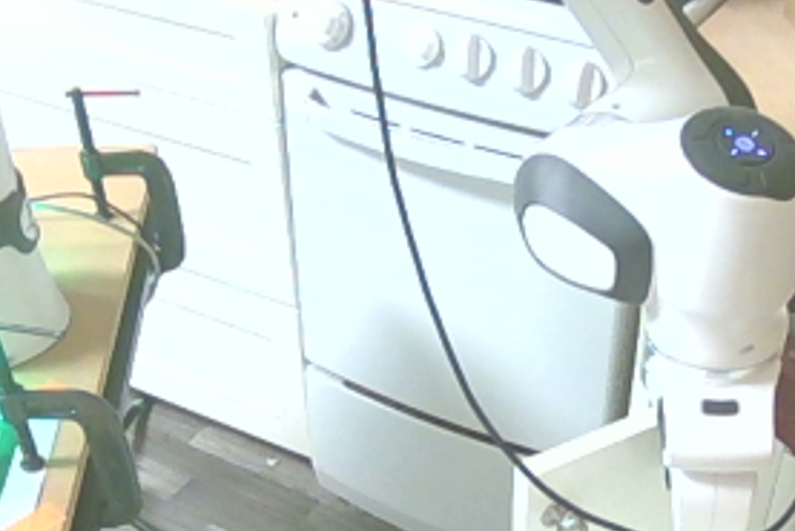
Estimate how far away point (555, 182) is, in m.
0.640
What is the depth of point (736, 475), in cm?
66.5
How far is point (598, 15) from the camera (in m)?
0.702
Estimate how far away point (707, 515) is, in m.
0.672
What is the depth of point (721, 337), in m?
0.646
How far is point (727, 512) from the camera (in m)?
0.670
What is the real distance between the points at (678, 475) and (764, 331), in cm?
9.8
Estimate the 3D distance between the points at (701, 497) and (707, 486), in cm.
0.8
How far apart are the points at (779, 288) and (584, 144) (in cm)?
13.6
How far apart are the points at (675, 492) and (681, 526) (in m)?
0.025
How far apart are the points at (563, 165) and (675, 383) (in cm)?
14.4
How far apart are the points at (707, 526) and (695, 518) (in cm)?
1.0
